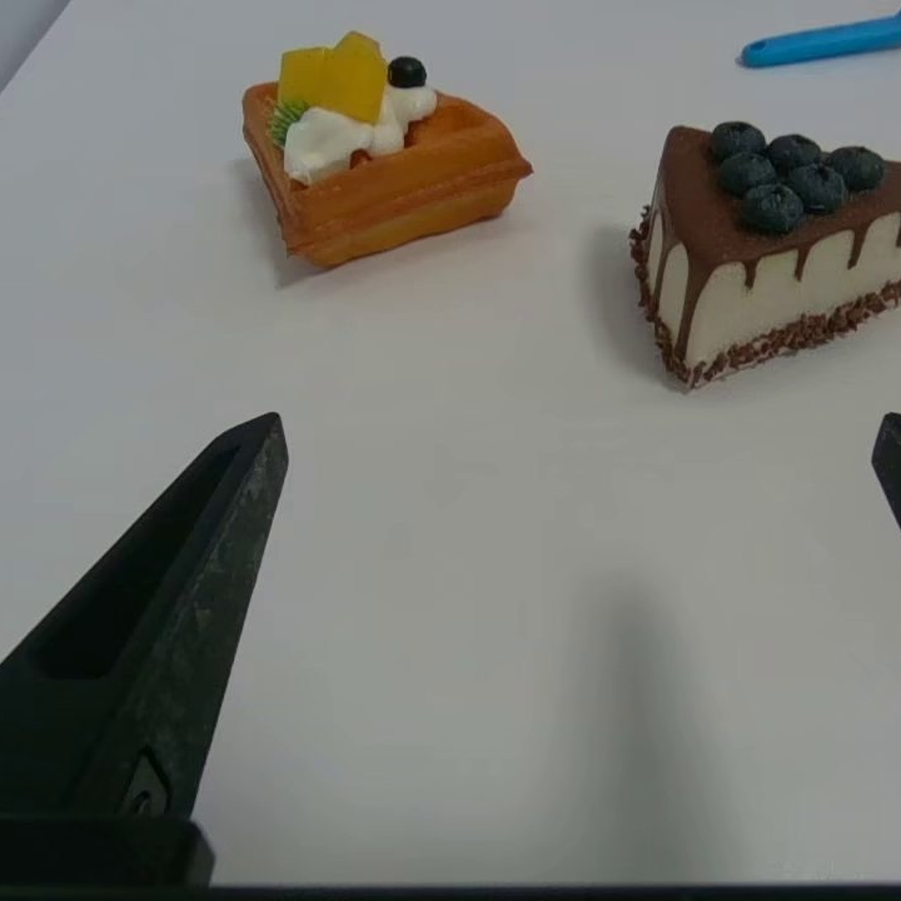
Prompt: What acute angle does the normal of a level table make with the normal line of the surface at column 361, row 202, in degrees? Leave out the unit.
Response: 78

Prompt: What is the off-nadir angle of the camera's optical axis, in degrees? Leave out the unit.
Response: 41

